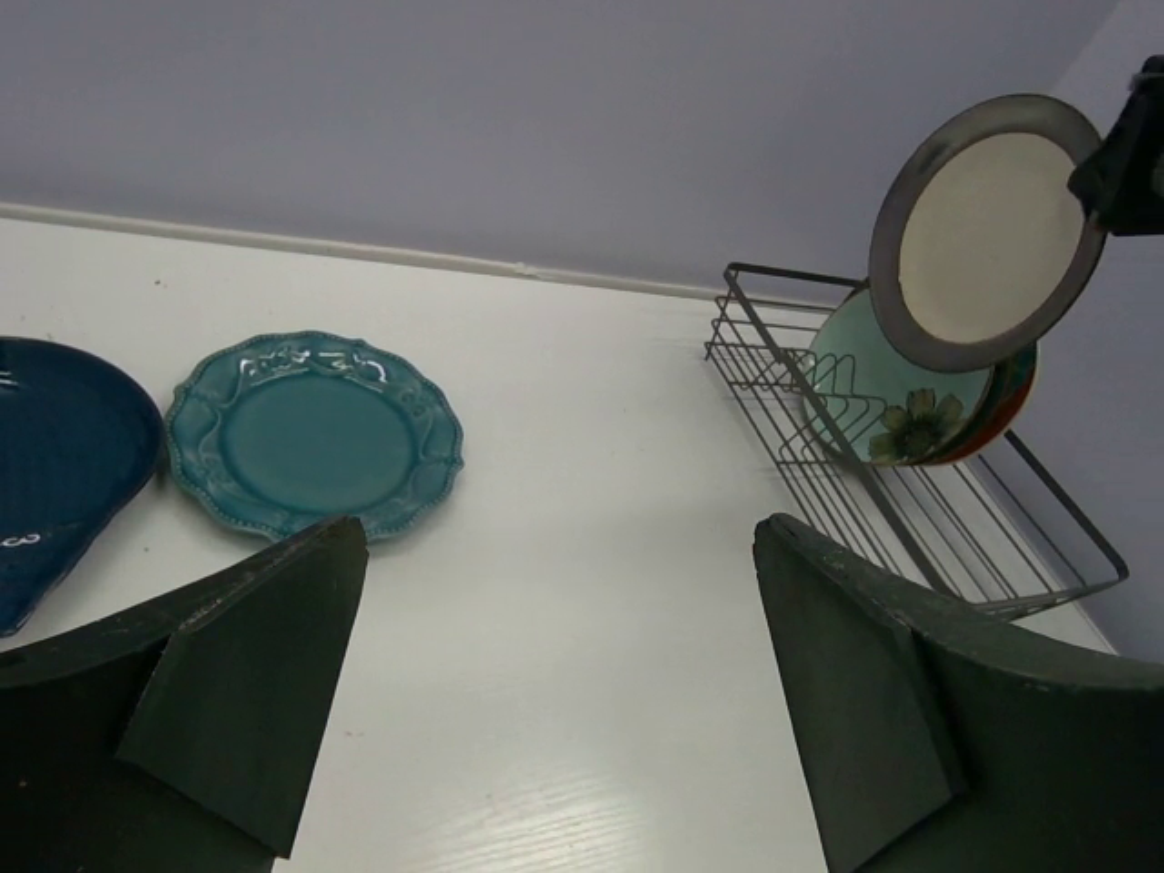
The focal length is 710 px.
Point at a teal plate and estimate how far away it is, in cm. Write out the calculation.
Location: (293, 428)
Edges: (168, 435), (461, 435)
Size in pixels = 461 − 168 = 293 px
Physical size ≈ 20.1 cm
Depth = focal length × physical size / size in pixels = 710 × 20.1 / 293 = 48.7 cm
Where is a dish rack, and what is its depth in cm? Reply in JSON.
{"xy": [984, 528], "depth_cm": 77.5}
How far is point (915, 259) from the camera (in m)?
0.617
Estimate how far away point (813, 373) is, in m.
0.778
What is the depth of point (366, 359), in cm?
57.8
